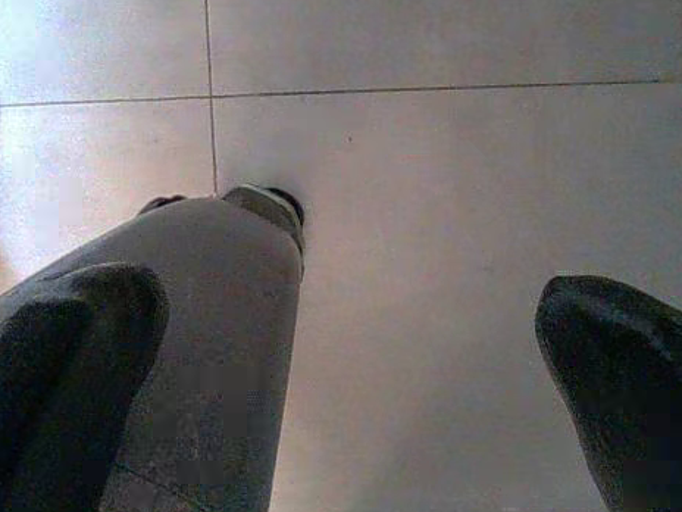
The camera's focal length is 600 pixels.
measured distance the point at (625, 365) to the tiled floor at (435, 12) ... 22 inches
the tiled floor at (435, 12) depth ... 23 inches
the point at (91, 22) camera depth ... 22 inches
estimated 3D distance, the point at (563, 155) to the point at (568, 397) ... 22 inches
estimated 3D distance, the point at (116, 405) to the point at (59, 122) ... 23 inches
